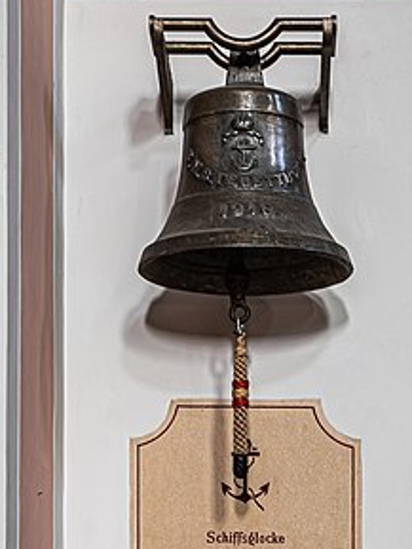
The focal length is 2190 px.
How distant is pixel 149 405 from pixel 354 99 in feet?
2.80

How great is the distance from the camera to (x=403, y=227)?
5032 mm

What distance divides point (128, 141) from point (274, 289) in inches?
20.3

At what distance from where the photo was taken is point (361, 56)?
509cm

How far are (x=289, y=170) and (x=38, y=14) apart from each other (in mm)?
685

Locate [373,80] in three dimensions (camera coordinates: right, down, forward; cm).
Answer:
(39, -45, 509)

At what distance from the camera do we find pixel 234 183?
4.71m

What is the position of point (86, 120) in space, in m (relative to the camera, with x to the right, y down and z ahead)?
(-0.28, -0.36, 5.14)

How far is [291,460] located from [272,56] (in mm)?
915

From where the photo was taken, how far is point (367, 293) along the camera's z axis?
16.5 ft

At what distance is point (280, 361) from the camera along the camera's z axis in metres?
5.01

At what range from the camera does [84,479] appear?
5.01 metres

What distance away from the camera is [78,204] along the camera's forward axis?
5.10 meters

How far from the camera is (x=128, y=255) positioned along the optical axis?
5.08 m

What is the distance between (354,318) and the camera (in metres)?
5.01

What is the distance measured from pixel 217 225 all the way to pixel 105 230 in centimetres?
55

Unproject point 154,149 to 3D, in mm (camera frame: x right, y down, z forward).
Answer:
(-119, -291, 5106)

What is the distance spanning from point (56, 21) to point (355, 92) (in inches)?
28.2
